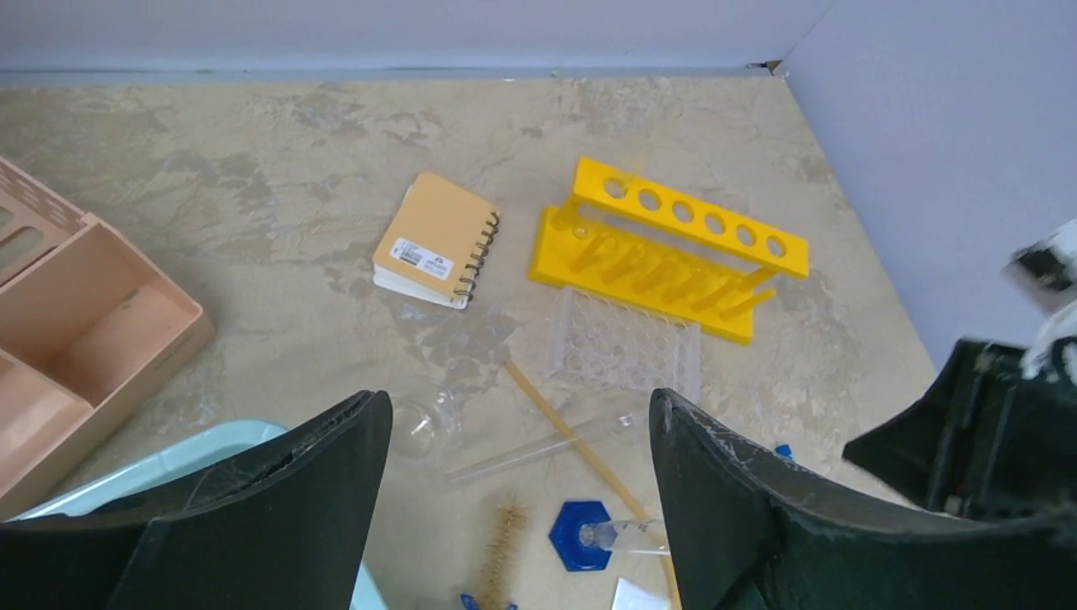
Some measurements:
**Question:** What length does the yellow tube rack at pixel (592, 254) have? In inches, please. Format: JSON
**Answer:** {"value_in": 9.0}

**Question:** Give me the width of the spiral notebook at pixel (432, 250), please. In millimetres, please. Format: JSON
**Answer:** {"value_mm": 84}

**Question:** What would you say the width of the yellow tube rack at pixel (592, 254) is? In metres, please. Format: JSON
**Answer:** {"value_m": 0.110}

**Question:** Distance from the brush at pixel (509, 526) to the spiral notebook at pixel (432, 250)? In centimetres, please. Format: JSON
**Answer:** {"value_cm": 23.0}

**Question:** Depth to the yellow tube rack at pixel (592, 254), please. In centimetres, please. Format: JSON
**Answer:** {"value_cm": 49.4}

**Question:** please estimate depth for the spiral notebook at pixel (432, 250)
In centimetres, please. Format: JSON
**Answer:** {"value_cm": 46.2}

